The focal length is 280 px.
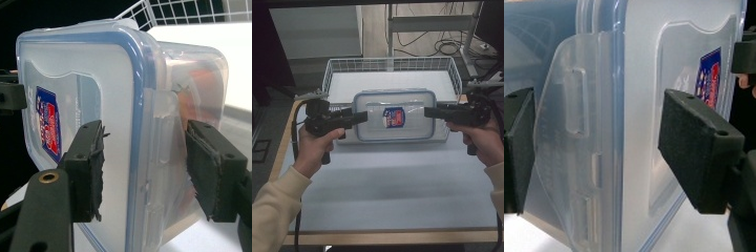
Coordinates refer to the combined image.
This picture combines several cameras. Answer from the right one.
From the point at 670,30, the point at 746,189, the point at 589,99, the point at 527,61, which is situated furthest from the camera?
the point at 670,30

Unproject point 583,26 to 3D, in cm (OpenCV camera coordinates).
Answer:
(-1.6, -3.3, 9.2)

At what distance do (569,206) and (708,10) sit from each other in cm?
15.2

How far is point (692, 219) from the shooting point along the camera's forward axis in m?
0.507

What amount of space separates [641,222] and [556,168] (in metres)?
0.065

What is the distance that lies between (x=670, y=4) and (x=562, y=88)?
6.8 centimetres

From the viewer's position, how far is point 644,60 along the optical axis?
117mm

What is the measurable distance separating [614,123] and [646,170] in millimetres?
61

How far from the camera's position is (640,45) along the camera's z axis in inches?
4.31

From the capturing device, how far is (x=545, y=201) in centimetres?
13.9

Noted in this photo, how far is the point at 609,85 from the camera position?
0.310 feet

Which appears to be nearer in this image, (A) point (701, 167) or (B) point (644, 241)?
(A) point (701, 167)

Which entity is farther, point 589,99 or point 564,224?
point 564,224

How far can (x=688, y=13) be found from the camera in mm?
164

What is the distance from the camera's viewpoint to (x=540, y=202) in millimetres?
142

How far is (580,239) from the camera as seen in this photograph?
12.8 cm

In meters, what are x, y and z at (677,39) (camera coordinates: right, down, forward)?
(0.025, -0.047, 0.158)
